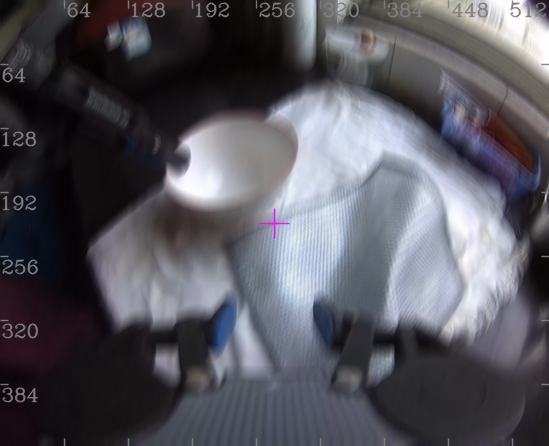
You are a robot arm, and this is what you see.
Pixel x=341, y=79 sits thirty-three centimetres from the camera.
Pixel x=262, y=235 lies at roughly twenty-two centimetres from the camera.
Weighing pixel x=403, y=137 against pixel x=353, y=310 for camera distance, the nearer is pixel x=353, y=310.
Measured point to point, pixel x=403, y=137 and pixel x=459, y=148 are eight centimetres apart.
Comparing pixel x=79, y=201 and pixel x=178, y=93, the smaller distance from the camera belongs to pixel x=79, y=201.
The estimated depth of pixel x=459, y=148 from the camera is twenty-five centimetres.
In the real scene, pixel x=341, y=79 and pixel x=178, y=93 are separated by twenty-eight centimetres, point to point.
